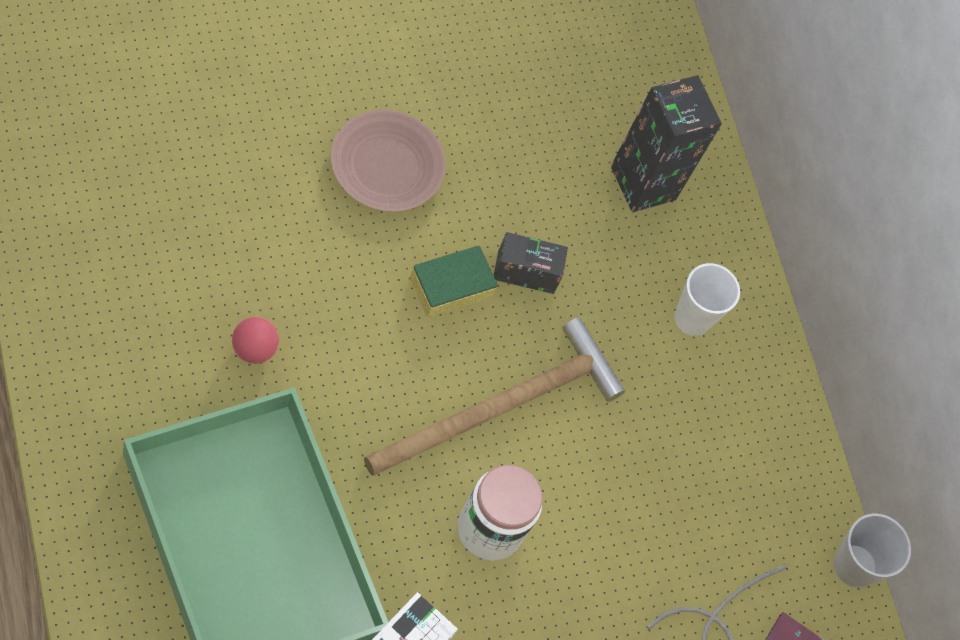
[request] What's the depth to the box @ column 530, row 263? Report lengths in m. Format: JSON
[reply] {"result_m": 2.50}
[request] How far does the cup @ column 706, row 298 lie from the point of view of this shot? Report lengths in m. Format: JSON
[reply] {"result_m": 2.56}
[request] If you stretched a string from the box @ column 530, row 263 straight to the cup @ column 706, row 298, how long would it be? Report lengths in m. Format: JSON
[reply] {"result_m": 0.24}
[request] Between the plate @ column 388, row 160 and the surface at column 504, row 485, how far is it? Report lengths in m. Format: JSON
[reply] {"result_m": 0.51}
